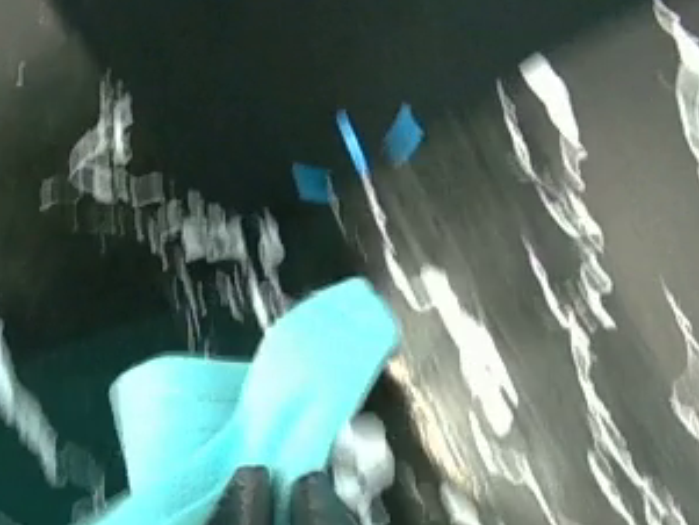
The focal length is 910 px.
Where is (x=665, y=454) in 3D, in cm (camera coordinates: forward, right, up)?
(30.6, 10.6, -6.4)

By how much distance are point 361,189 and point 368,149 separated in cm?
2.0

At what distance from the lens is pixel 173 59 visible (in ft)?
0.884

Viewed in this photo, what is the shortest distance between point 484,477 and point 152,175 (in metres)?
0.147

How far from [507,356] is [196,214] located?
0.110m

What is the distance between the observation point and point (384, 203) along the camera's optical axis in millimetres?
293

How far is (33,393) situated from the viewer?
293 mm

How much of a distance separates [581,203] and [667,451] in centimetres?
8.9

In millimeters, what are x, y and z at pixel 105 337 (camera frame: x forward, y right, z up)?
(292, -80, -25)

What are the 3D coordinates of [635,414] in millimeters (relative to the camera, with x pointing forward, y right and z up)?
(304, 94, -51)

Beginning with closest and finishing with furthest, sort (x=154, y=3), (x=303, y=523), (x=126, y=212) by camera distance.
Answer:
(x=303, y=523) < (x=154, y=3) < (x=126, y=212)

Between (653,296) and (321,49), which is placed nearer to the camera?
(321,49)

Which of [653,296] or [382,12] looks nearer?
[382,12]

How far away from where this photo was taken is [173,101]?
278 mm

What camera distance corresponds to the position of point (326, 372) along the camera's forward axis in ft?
0.517

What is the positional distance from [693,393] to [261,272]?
148 mm

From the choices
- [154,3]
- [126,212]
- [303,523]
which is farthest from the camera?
[126,212]

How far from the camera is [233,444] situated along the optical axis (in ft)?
0.508

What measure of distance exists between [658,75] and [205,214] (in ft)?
0.478

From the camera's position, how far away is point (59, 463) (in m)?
0.296

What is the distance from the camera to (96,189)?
0.287m

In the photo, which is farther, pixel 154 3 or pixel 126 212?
pixel 126 212

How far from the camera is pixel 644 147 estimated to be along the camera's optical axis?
11.60 inches
